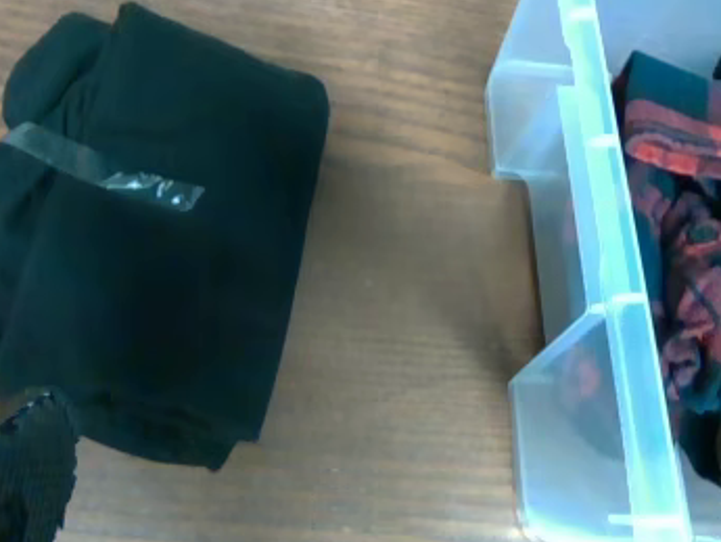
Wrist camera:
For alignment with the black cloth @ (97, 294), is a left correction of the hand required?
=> Yep
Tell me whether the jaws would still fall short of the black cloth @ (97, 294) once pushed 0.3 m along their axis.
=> Nope
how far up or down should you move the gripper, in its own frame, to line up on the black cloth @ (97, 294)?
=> Down by 0.073 m
